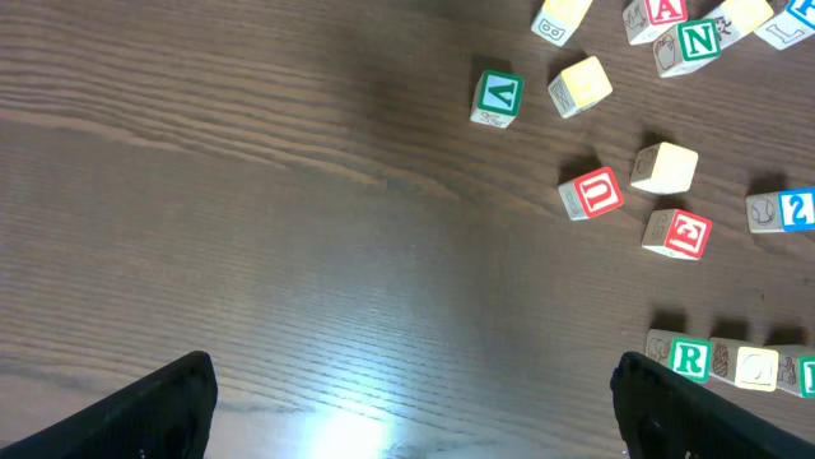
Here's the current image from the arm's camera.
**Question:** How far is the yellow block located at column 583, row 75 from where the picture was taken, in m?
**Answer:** 0.299 m

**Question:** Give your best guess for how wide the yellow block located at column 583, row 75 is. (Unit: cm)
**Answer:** 2.9 cm

